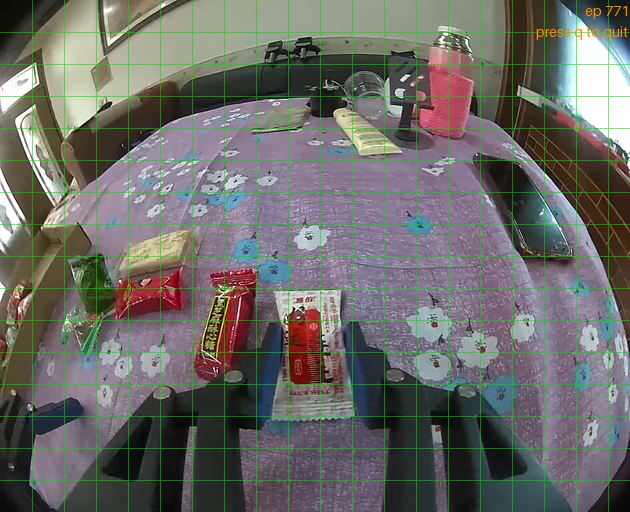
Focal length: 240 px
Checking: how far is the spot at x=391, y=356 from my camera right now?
Roughly 11.6 cm
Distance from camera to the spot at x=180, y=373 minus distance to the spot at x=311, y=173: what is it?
Roughly -11.4 cm
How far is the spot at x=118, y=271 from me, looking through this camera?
Roughly 17.3 cm
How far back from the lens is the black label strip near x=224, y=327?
Roughly 11.7 cm
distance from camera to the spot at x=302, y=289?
Roughly 14.6 cm
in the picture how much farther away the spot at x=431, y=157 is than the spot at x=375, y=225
Roughly 6.8 cm
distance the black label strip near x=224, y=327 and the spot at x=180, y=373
Roughly 4.4 cm
